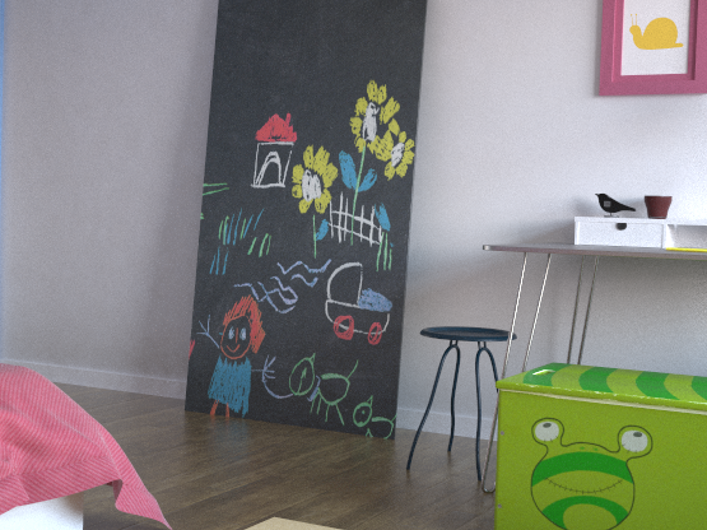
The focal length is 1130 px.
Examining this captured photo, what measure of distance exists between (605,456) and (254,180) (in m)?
2.20

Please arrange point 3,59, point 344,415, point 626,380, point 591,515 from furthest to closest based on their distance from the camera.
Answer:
point 3,59
point 344,415
point 626,380
point 591,515

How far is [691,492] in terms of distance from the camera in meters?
2.71

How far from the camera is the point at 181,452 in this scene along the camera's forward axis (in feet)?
12.6

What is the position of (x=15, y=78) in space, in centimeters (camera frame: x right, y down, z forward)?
(-162, -89, 533)

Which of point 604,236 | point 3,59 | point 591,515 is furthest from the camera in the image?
point 3,59

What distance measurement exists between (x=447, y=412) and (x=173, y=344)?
4.31 ft

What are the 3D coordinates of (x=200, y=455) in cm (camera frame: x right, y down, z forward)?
(-52, 65, 382)

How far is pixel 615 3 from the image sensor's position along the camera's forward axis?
158 inches

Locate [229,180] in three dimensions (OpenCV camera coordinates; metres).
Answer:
(-0.51, -0.35, 4.63)

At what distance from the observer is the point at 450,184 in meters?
4.33

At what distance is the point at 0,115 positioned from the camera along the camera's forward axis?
17.6 ft

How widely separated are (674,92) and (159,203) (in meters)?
2.25

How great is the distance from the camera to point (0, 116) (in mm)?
5376

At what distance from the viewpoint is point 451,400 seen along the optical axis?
13.0 feet

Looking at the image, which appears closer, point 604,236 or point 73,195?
point 604,236

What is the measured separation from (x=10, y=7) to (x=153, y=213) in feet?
4.30

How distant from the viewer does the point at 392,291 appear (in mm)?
4254

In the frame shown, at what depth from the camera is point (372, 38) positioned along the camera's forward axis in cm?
437

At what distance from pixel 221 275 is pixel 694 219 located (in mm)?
1862

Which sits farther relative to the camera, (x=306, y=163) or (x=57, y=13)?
(x=57, y=13)

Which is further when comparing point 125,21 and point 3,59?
point 3,59

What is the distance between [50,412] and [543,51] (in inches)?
92.4
